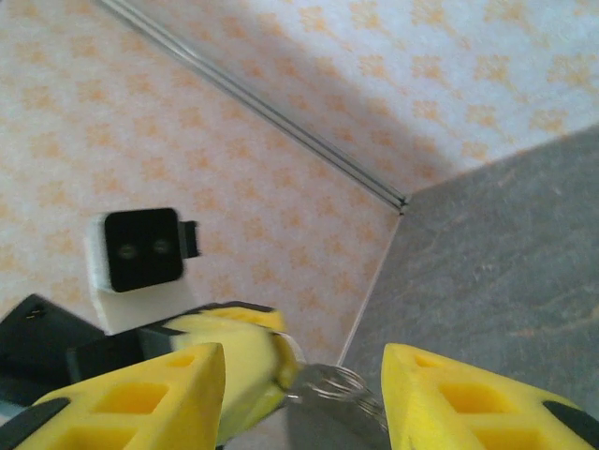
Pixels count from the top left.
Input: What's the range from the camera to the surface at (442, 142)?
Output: 70.4 centimeters
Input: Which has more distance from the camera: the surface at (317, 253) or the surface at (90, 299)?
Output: The surface at (317, 253)
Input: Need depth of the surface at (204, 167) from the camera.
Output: 80.1 centimeters
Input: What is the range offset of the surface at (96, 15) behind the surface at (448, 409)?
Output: 70.2 centimeters
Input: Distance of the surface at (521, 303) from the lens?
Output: 46.1 centimeters
